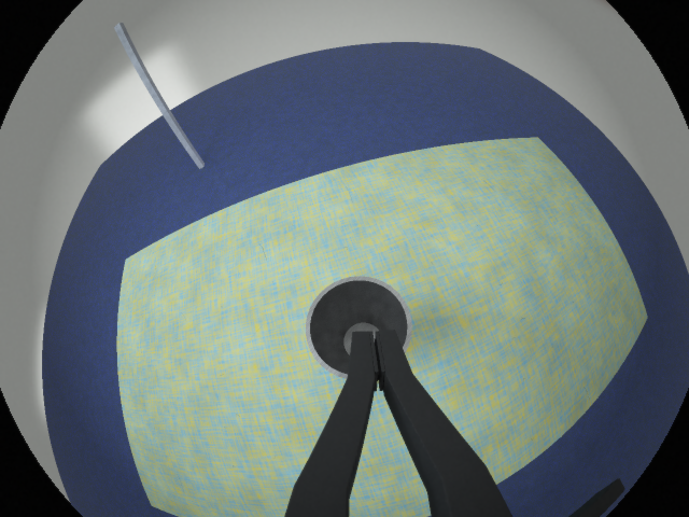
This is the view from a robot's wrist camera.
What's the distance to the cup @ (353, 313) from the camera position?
~20.9 cm
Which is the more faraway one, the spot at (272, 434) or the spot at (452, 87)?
The spot at (452, 87)
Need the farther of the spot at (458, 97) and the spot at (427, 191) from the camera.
The spot at (458, 97)
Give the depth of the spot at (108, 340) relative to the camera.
~91.1 cm
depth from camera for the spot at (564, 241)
~24.9 cm
